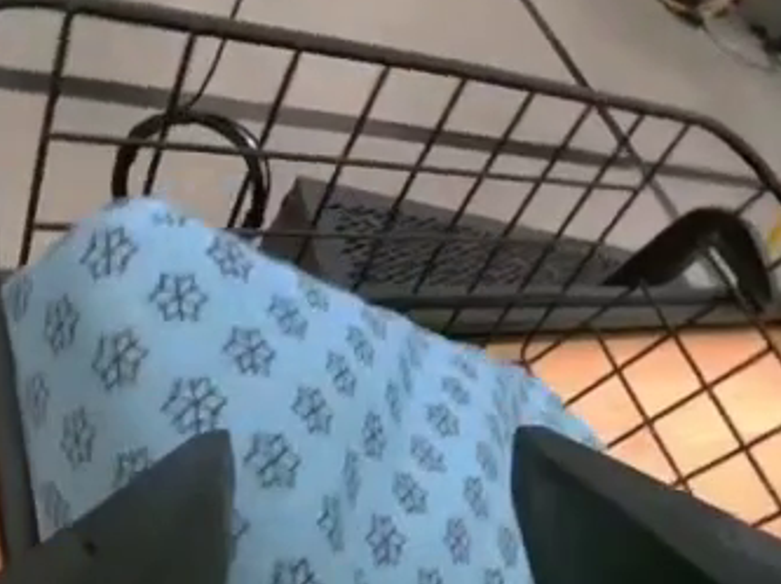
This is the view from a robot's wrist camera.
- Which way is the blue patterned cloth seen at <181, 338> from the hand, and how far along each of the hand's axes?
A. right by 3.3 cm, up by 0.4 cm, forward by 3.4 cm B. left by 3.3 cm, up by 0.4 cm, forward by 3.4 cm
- B. left by 3.3 cm, up by 0.4 cm, forward by 3.4 cm
